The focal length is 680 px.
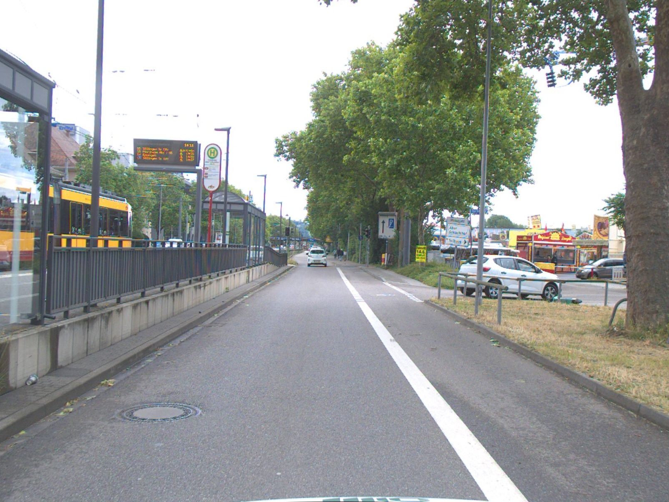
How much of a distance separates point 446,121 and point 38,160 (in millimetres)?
30178

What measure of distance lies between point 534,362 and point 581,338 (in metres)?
2.40

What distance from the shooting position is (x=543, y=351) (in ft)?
31.7

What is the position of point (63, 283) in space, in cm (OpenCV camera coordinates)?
(-321, 36, 803)

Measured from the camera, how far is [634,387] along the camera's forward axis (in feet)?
23.4

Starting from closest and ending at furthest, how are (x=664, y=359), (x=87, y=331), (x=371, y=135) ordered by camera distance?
1. (x=87, y=331)
2. (x=664, y=359)
3. (x=371, y=135)

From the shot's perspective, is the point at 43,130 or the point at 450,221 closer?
the point at 43,130

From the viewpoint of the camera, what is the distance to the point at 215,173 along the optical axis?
66.9ft

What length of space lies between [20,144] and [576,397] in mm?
6245

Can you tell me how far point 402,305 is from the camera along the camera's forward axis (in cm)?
1886

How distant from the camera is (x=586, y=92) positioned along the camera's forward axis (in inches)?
771

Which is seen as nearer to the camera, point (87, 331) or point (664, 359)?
point (87, 331)

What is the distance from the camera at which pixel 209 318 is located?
587 inches

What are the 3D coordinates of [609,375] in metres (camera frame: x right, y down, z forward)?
(3.21, 1.38, 7.85)

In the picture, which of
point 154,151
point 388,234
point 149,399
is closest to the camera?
point 149,399

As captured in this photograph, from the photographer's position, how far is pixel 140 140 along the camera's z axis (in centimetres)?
1735

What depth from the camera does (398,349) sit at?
1056 cm

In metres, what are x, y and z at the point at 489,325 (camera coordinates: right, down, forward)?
(3.02, 1.37, 13.10)

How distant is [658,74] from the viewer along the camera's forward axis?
41.2 feet

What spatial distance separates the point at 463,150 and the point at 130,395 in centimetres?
2951

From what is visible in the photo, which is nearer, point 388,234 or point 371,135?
point 371,135

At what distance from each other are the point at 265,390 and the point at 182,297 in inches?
291

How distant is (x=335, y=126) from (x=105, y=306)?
38.9m
